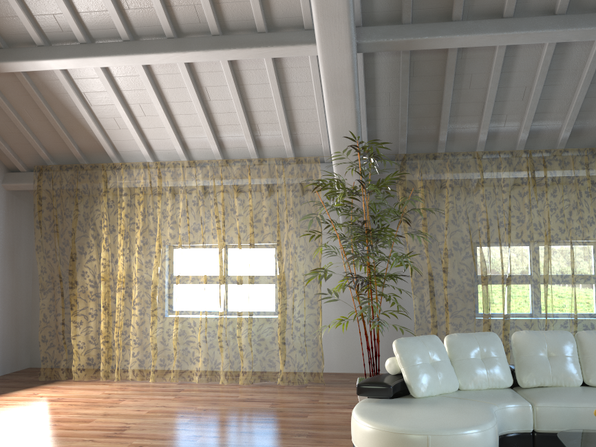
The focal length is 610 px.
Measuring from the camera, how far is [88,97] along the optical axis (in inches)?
256

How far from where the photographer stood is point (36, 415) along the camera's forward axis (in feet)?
17.9

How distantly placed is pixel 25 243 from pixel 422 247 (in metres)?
7.73

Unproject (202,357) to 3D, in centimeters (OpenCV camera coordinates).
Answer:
(-227, 320, 1451)

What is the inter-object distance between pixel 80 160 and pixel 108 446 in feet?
13.0

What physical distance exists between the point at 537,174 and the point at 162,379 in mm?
9719

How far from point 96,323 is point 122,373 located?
1.60m

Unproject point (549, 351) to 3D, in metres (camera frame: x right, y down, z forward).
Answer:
(1.91, 0.98, 4.64)

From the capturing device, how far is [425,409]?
3.93 metres

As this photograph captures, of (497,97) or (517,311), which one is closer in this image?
(497,97)

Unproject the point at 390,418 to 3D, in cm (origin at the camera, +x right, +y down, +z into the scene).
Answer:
(56, 119, 371)

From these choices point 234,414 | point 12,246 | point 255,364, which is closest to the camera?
point 234,414

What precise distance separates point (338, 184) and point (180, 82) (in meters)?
1.94

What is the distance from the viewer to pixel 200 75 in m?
6.12

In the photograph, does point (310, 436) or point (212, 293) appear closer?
point (310, 436)

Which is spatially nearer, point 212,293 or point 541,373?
point 541,373

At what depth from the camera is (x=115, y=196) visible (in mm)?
16546

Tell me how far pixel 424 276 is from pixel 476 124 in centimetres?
640

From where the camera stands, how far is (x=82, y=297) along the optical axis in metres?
16.4

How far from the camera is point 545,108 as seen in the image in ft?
20.5

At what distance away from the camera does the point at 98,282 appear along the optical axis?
1643 centimetres

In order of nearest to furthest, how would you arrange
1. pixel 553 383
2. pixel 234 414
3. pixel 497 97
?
pixel 553 383 < pixel 234 414 < pixel 497 97

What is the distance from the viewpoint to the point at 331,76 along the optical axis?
5214 mm
